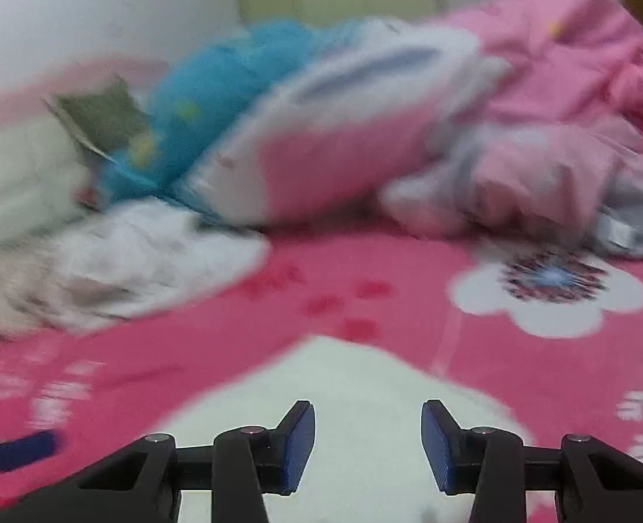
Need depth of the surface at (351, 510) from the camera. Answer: 0.184m
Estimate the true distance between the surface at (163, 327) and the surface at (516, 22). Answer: 0.786m
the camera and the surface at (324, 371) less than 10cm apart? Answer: no
